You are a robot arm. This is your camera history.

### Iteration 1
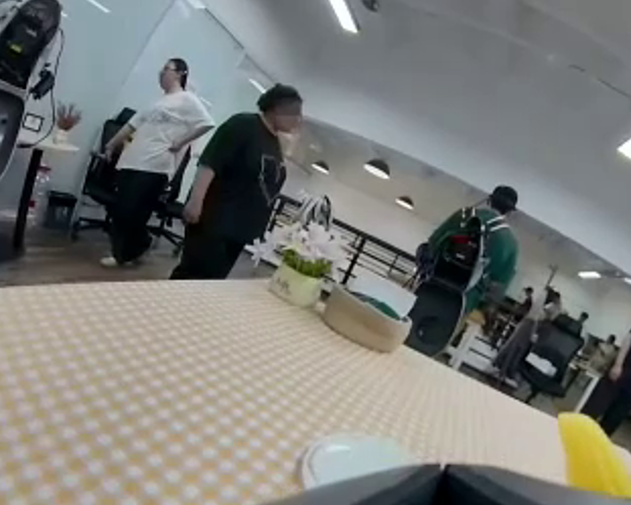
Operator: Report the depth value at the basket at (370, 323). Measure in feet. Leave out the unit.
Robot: 2.1
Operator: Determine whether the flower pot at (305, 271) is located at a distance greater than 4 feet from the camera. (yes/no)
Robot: No.

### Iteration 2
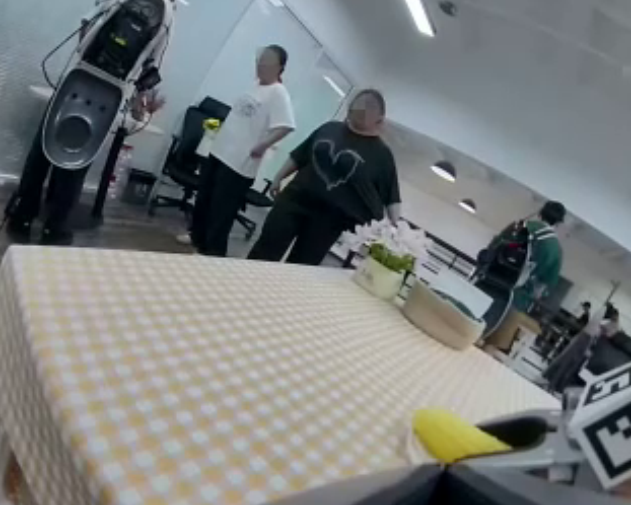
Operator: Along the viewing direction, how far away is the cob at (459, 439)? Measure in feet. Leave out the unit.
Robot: 0.7
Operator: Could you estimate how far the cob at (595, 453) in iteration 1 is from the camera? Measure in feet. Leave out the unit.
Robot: 0.4
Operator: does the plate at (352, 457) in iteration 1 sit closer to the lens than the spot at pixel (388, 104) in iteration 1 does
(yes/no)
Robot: Yes.
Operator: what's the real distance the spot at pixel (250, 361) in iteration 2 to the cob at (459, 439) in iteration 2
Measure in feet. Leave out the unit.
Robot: 0.7
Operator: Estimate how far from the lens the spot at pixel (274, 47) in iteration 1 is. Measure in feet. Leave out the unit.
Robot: 12.9
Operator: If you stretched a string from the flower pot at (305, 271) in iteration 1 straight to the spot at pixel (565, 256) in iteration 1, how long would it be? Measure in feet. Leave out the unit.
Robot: 16.5
